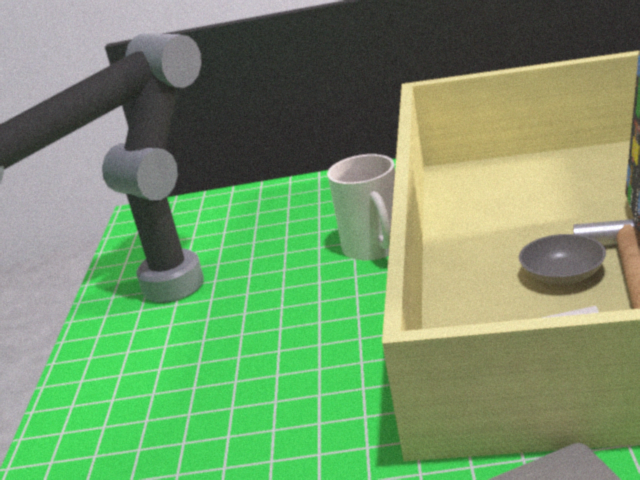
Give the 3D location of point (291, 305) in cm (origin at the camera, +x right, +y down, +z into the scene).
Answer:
(-3.1, 7.2, 104.5)

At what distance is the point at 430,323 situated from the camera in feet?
3.145

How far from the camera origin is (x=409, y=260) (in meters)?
0.900

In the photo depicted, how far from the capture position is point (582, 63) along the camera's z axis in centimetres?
120.7

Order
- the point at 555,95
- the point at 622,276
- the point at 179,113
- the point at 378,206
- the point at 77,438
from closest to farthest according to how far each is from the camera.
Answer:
1. the point at 77,438
2. the point at 622,276
3. the point at 378,206
4. the point at 555,95
5. the point at 179,113

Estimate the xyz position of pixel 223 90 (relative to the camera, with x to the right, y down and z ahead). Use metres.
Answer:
(-0.156, -0.242, 1.533)

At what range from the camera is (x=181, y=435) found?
876 mm

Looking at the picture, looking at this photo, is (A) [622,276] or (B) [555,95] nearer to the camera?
(A) [622,276]

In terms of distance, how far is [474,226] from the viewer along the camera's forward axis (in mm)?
1122

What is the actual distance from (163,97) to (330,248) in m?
0.270

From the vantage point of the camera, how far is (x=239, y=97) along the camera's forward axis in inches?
60.58

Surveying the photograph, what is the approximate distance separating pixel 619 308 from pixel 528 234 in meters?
0.184

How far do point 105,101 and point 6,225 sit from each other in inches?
94.67

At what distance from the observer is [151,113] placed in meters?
1.038

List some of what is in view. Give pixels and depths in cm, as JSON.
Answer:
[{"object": "bowl", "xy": [562, 258], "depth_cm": 101.3}]

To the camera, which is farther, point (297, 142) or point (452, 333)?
point (297, 142)

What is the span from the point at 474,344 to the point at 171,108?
0.488 metres

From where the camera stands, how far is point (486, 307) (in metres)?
0.966
